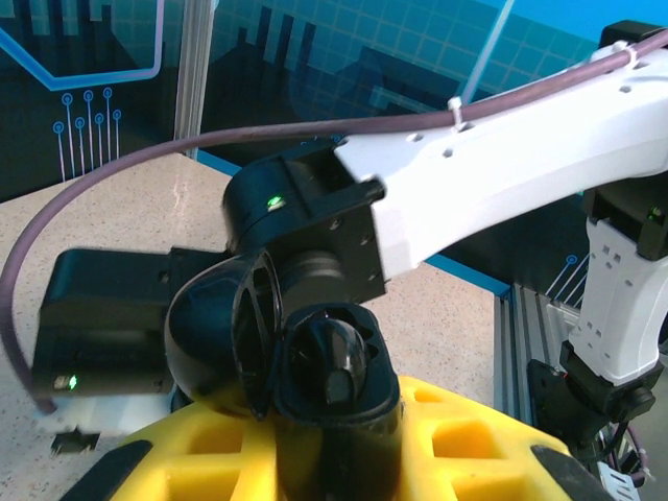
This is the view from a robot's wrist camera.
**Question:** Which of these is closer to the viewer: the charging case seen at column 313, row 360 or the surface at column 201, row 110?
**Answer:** the charging case seen at column 313, row 360

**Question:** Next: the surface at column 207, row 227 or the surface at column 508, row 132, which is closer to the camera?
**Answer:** the surface at column 508, row 132

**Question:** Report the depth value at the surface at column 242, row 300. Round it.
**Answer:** 7 cm

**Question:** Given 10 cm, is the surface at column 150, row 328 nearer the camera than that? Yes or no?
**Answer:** no

